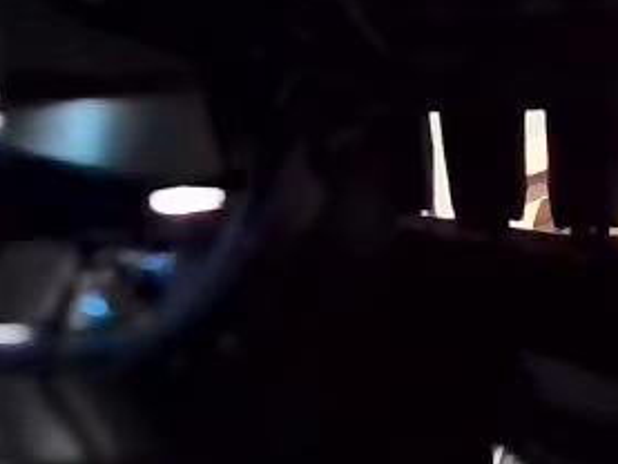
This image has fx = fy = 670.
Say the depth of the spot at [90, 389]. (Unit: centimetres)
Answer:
About 5.6 cm from the camera.
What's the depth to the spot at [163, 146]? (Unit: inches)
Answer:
Somewhere near 2.6 in.
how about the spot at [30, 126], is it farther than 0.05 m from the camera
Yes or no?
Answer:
yes
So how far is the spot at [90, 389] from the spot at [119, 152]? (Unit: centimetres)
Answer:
I get 2.2 cm.
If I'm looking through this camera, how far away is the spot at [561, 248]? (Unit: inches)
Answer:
Roughly 3.1 in from the viewpoint.
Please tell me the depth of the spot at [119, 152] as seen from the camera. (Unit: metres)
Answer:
0.068 m, roughly.
